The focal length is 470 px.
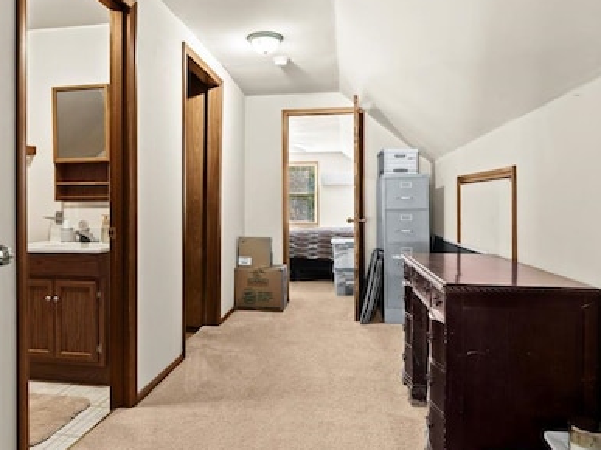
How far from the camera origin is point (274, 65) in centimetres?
425

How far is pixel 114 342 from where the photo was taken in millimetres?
2402

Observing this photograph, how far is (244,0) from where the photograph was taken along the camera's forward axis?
292cm

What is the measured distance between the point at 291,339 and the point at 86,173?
6.64ft

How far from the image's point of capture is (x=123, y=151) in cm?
238

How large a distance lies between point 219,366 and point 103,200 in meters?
1.42

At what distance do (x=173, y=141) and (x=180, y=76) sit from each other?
510 mm

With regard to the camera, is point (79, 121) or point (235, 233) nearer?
point (79, 121)

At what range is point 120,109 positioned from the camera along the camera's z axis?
7.74 feet

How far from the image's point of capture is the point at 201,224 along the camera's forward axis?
408cm

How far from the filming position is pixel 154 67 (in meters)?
2.75

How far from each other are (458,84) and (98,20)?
2417mm

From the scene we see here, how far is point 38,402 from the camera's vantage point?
2492mm

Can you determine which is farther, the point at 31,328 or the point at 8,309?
the point at 31,328

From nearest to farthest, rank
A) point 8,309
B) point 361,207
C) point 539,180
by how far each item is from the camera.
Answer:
1. point 8,309
2. point 539,180
3. point 361,207

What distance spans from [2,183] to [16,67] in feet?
1.37

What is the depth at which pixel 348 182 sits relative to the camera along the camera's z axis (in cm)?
962

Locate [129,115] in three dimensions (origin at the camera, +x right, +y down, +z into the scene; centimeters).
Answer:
(-90, -57, 237)

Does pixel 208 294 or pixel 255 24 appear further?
pixel 208 294

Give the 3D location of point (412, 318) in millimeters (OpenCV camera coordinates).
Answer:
(603, 514, 2689)

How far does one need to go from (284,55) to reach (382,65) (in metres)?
0.98

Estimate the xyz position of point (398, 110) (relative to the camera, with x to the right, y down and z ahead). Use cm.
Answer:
(84, -100, 419)

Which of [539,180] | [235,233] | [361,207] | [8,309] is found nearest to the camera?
[8,309]
